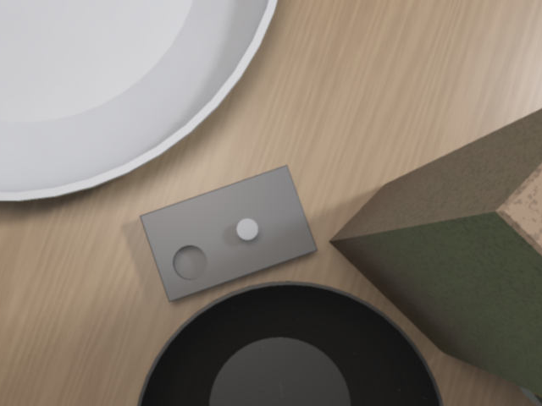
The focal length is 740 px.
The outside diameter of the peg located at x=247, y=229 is 0.9 centimetres.
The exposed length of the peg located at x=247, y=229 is 0.8 centimetres.
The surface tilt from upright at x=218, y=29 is 65 deg.
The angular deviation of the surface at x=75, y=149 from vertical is 65 deg.
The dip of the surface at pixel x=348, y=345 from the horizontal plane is 50 deg.
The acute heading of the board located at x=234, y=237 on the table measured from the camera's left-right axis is 19 deg.
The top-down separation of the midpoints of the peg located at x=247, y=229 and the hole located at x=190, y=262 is 2.8 centimetres.
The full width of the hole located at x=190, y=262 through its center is 1.5 centimetres.
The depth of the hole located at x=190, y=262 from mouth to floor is 0.8 centimetres.
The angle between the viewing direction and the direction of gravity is 6 deg.
